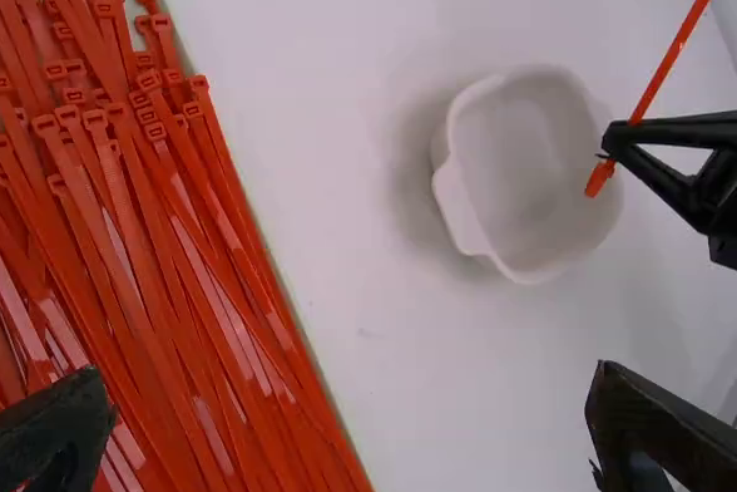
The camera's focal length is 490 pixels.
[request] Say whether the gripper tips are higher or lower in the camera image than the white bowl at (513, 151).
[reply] lower
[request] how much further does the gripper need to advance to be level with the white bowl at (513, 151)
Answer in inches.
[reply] 12.3in
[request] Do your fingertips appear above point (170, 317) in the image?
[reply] no
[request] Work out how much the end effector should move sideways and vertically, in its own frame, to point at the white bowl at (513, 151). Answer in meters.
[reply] 0.136m to the right, then 0.059m down
